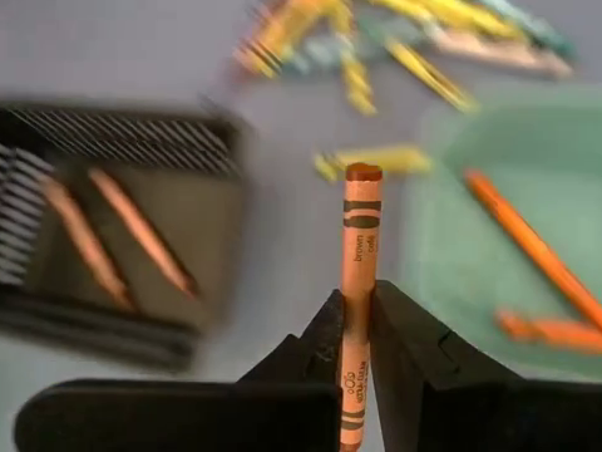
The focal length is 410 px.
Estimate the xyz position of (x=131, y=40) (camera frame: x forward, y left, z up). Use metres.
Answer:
(0.263, 0.110, 0.120)

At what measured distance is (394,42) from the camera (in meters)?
0.219

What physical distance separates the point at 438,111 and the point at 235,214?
0.122m

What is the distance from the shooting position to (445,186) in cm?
20.5

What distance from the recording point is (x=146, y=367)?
0.162 metres

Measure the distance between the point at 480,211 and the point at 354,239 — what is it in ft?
0.424

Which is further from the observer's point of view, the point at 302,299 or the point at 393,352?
the point at 302,299

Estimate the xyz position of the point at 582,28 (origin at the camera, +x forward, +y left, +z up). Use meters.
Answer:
(0.210, -0.146, 0.103)

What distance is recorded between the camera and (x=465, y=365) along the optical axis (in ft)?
0.201

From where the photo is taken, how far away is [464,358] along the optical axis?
64 mm

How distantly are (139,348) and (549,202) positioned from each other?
202mm

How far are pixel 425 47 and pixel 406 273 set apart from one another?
12.2 cm

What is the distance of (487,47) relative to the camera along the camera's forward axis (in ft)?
0.695

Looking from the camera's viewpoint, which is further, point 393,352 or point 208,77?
point 208,77

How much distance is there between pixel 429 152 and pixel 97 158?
18.8 centimetres

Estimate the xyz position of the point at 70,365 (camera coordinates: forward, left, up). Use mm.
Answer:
(228, 131, -79)

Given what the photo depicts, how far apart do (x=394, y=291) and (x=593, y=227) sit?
0.149 metres

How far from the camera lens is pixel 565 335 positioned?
6.85 inches

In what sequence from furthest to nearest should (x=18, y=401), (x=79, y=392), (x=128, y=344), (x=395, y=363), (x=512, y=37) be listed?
(x=18, y=401), (x=512, y=37), (x=128, y=344), (x=395, y=363), (x=79, y=392)

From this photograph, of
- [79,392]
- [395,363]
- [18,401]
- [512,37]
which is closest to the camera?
[79,392]

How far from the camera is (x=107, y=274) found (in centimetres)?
22.2

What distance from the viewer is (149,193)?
0.235 meters
